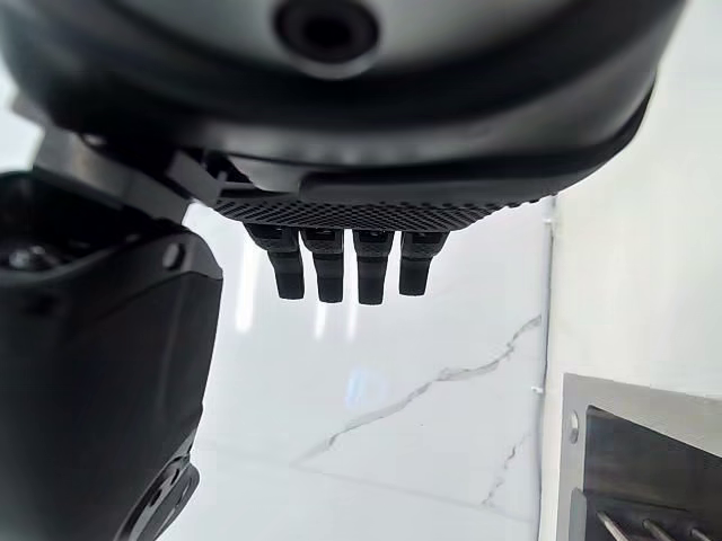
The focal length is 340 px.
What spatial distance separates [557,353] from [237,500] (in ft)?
1.574

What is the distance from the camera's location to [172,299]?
0.063 metres

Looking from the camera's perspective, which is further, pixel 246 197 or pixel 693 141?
pixel 693 141

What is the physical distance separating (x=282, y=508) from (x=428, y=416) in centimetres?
24.3

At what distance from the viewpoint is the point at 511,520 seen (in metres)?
0.423

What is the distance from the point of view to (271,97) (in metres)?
0.047

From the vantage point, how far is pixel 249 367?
1.610ft

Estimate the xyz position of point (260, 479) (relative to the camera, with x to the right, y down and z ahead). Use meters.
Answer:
(-0.141, 0.280, 0.484)

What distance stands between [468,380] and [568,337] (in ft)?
0.421

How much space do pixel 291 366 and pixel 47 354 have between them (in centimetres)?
45.6

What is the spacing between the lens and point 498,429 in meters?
0.434

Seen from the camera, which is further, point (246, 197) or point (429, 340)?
point (429, 340)

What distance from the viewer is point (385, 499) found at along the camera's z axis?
45.0 cm

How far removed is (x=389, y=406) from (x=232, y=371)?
23.1cm

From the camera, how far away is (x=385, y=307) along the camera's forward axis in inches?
18.23

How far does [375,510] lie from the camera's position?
0.450 metres

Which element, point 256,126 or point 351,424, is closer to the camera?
point 256,126

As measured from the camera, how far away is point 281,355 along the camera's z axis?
1.598 feet

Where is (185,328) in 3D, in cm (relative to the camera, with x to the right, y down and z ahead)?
(-3.4, 0.9, 6.7)

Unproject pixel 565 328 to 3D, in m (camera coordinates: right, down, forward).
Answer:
(0.244, 0.053, 0.400)

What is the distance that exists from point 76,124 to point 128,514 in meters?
0.070

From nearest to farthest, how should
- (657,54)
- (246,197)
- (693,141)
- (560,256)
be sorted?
(657,54)
(246,197)
(693,141)
(560,256)

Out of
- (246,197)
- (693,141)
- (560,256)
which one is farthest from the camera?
(560,256)
